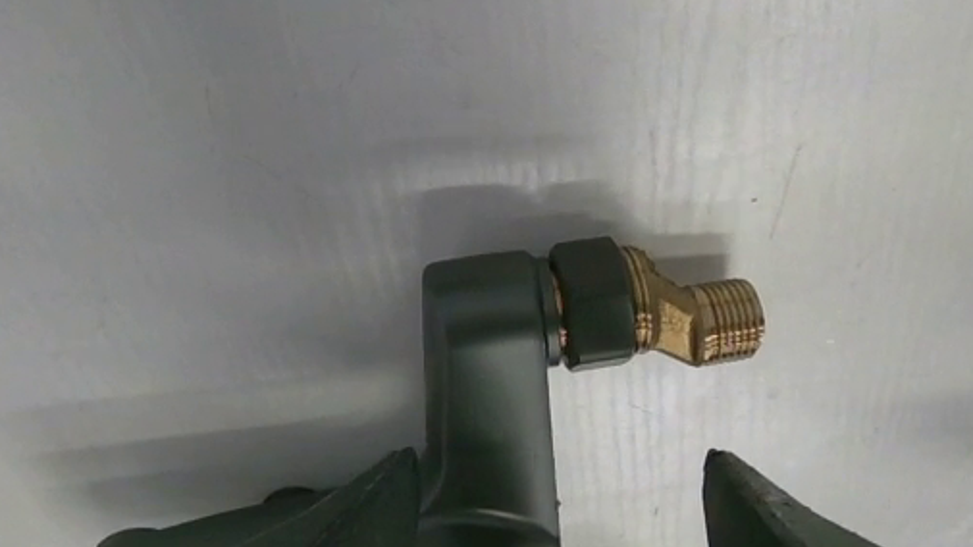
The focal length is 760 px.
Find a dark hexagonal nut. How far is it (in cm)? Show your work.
Location: (592, 274)
Endpoints: (585, 239), (605, 365)
Size in pixels = √((605 − 585)² + (365 − 239)²) = 128 px
Actual size ≈ 2.8 cm
Depth = focal length × actual size ÷ size in pixels = 760 × 2.8 ÷ 128 = 16.6 cm
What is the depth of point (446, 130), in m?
0.163
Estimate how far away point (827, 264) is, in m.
0.195
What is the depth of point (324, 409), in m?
0.209
